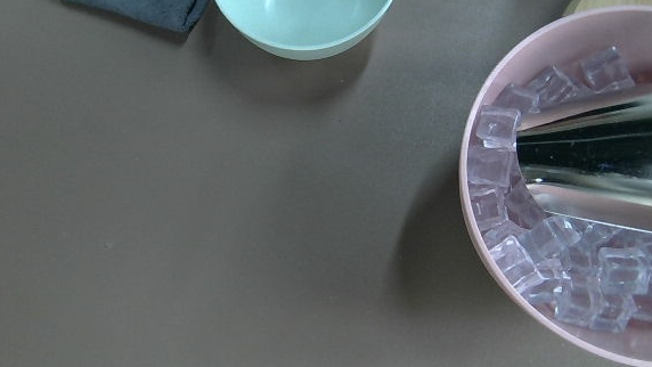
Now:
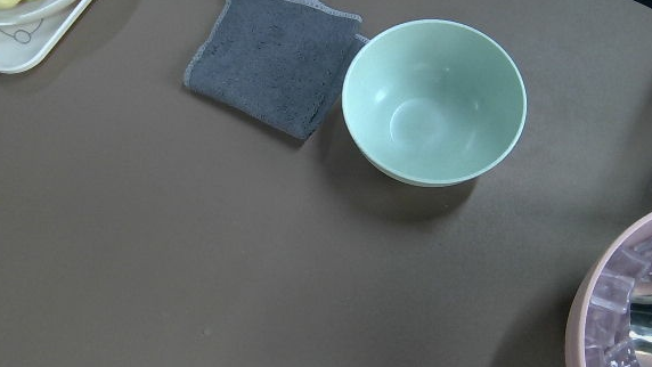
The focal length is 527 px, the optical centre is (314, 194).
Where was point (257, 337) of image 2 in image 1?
[161, 242]
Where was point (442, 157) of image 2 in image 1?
[331, 29]
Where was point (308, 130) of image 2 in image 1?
[187, 22]
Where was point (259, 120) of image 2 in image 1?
[136, 20]
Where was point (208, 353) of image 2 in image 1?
[113, 266]
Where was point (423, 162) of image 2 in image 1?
[311, 37]
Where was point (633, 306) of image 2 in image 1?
[520, 139]
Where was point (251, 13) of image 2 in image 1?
out of view
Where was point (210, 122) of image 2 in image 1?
[85, 30]
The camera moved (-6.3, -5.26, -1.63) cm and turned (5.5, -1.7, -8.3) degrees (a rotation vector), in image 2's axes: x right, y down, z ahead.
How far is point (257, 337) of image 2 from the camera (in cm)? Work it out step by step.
Same point in image 1: (161, 242)
Lens distortion: small
Without the rotation = (161, 242) rotated by (-5.5, 1.7, 8.3) degrees = (167, 271)
Disparity in x = 167 − 257 = -90 px
Pixels from centre = 167 − 314 = -147 px
Depth = (focal length × move right − pixels from centre × move ahead) ÷ disparity = (527 × (-6.3) − (-147) × (-1.63)) ÷ (-90) = (-3320.1 − 239.61) ÷ (-90) = -3559.71 ÷ (-90) = 39.6 cm
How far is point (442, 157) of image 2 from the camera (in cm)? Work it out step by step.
Same point in image 1: (331, 29)
Lens distortion: small
Without the rotation = (331, 29) rotated by (-5.5, 1.7, 8.3) degrees = (366, 88)
Disparity in x = 366 − 442 = -76 px
Pixels from centre = 366 − 314 = 52 px
Depth = (focal length × move right − pixels from centre × move ahead) ÷ disparity = (527 × (-6.3) − 52 × (-1.63)) ÷ (-76) = (-3320.1 − (-84.76)) ÷ (-76) = -3235.34 ÷ (-76) = 42.6 cm
